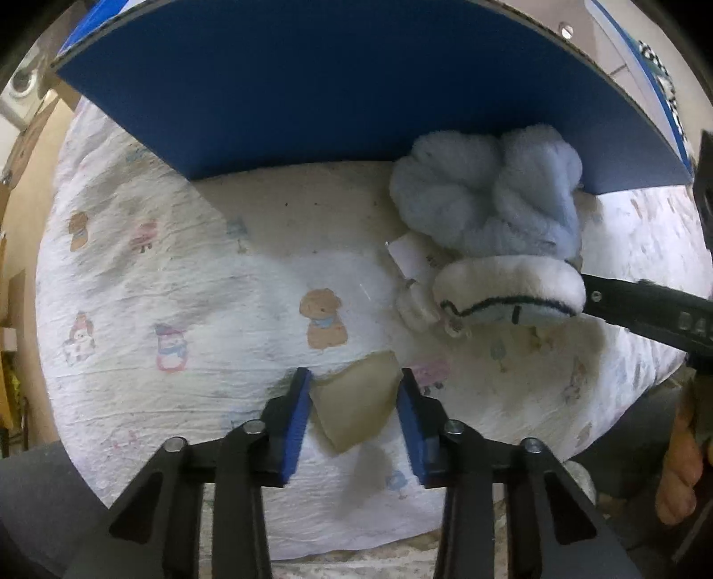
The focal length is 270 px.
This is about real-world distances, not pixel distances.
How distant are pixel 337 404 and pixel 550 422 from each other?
137 millimetres

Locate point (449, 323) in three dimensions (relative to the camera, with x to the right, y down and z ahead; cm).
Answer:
(4.5, 0.9, 12.4)

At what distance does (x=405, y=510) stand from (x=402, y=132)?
188 millimetres

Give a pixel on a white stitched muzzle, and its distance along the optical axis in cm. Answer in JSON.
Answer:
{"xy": [512, 286], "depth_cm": 8.3}

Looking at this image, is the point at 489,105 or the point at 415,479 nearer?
the point at 489,105

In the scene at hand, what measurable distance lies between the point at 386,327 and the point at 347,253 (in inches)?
1.56

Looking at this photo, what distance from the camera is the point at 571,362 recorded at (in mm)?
136

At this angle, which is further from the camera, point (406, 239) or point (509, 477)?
point (406, 239)

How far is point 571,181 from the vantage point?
7.3cm

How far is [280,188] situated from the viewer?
0.420ft

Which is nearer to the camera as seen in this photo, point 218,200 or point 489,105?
point 489,105

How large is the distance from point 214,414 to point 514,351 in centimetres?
15.9

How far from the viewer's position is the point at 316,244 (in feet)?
0.420

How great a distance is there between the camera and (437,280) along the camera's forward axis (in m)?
0.116

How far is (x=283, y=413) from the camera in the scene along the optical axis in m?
0.088

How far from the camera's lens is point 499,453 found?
0.069m

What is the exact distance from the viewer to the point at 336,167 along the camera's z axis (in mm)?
133

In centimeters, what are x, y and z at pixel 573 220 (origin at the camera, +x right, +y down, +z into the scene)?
(8.2, -3.1, 7.5)
